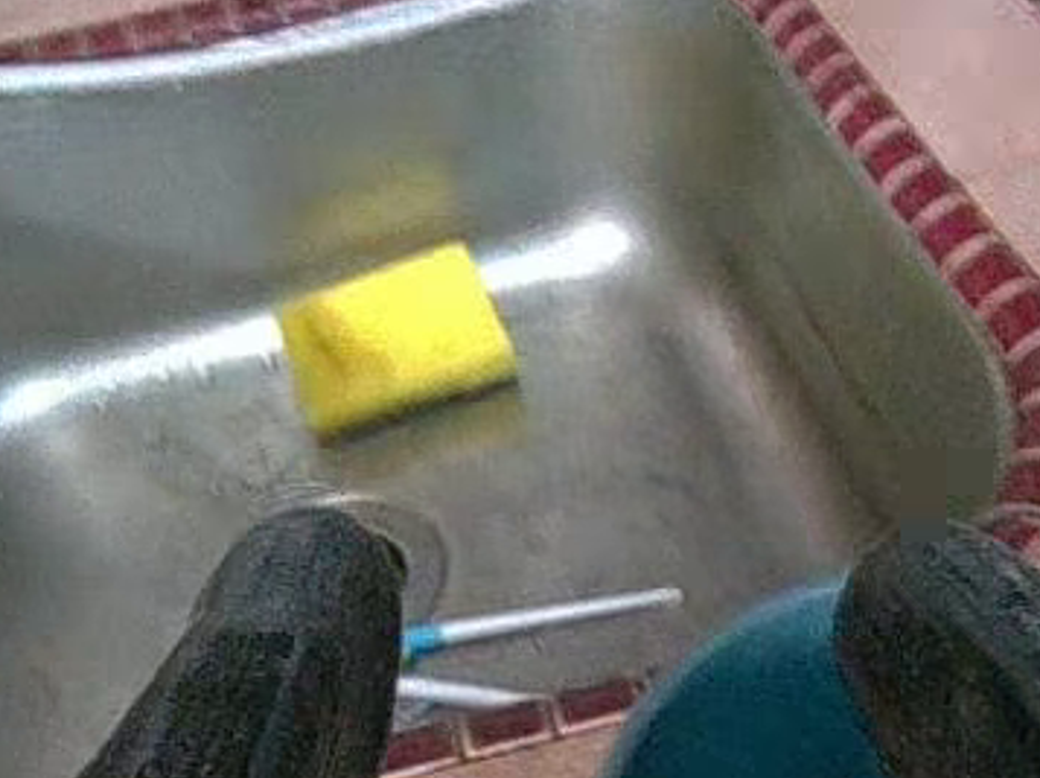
Q: How much is the width of the yellow sponge @ (x=400, y=336)?
A) 233 mm
B) 93 mm
C) 147 mm
A: B)
Q: How far is the yellow sponge @ (x=400, y=336) from me, looking through this camera?
A) 718 mm
B) 511 mm
A: B)
